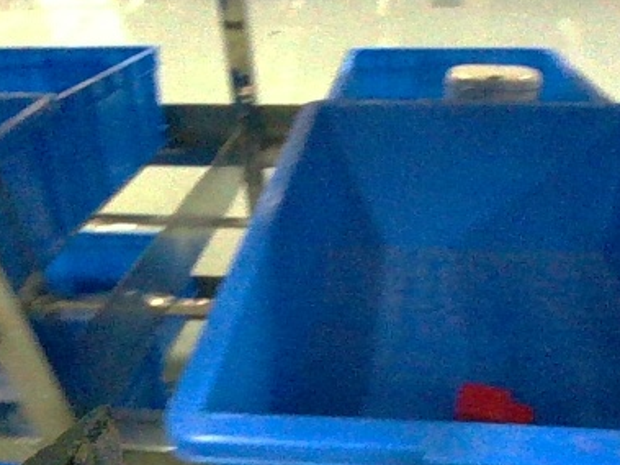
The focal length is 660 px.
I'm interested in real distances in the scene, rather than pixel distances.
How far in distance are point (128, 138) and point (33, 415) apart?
0.60m

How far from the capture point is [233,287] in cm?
38.9

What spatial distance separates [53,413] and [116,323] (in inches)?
4.82

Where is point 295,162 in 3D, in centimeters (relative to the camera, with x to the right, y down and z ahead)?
(-1.2, -5.8, 55.8)

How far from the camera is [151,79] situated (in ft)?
3.59

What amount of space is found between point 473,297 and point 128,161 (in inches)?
23.29

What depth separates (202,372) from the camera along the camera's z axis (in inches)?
12.64

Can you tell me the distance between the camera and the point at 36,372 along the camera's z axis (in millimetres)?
467

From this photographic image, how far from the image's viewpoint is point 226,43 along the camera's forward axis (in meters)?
1.04

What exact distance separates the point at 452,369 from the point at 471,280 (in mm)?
141

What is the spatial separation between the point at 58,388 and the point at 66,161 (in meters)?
0.41

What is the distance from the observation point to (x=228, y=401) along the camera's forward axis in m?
0.34

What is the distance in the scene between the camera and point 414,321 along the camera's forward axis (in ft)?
2.10

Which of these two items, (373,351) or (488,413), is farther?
(373,351)

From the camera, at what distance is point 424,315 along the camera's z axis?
64.8 cm

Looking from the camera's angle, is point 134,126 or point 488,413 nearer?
point 488,413

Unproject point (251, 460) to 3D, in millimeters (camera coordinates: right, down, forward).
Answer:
(-26, 101, 283)

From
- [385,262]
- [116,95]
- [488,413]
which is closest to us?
[488,413]

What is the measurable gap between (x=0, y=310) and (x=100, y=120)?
535 millimetres

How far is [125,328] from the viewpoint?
2.032 feet

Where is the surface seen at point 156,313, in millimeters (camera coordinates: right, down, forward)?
(-164, 87, 703)

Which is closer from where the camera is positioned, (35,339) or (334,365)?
(35,339)

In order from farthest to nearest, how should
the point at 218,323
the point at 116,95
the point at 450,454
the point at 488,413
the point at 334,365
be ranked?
the point at 116,95 → the point at 334,365 → the point at 488,413 → the point at 218,323 → the point at 450,454
